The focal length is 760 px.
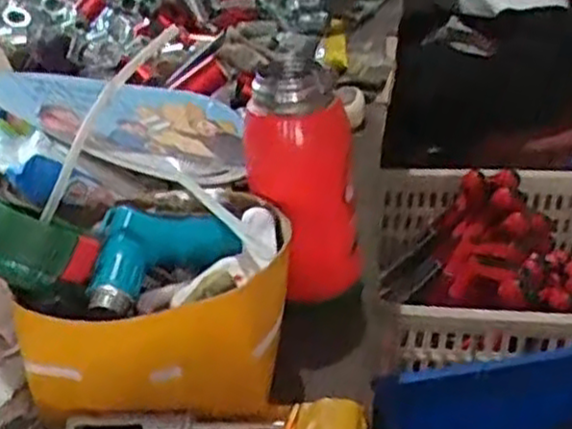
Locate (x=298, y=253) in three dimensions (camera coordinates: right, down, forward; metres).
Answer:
(0.010, 0.031, 0.602)

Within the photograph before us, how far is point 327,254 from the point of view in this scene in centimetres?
60.5

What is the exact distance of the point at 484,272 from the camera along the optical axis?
1248 millimetres

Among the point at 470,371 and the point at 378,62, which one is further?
the point at 378,62

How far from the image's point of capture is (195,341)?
0.460m

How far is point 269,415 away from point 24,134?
0.865ft

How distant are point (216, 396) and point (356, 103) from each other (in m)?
0.572

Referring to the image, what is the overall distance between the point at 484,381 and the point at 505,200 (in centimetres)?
50.3

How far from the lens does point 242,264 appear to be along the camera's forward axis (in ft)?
1.637

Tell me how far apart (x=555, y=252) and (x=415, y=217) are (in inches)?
12.40

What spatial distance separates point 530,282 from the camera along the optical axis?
1.258 m

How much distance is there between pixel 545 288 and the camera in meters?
1.264

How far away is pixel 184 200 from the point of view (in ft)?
1.819

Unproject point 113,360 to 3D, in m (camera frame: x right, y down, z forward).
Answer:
(-0.106, 0.090, 0.466)

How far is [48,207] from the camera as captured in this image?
49.4cm

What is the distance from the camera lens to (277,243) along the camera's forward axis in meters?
0.516

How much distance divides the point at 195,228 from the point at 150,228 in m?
0.031

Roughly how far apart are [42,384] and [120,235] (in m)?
0.107

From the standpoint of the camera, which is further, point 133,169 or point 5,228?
point 133,169

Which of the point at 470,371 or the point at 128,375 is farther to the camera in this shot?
the point at 470,371

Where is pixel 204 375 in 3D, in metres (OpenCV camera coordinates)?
(-0.051, 0.100, 0.471)

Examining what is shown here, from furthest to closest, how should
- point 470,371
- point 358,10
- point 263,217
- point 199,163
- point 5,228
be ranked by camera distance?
point 358,10
point 470,371
point 199,163
point 263,217
point 5,228

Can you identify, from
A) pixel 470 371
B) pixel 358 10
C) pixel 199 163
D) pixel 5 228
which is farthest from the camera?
pixel 358 10
